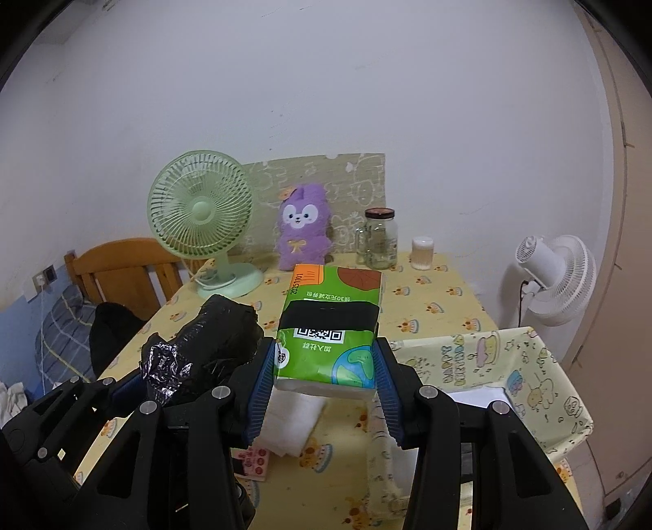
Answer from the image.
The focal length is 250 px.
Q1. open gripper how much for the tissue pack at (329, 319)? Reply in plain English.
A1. Around 1.8 inches, I'd say.

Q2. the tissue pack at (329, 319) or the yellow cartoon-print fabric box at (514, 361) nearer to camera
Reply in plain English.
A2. Closer: the tissue pack

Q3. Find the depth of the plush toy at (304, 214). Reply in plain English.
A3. 23.2 inches.

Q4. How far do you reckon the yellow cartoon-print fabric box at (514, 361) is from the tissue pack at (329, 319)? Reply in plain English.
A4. That's roughly 10.1 inches.

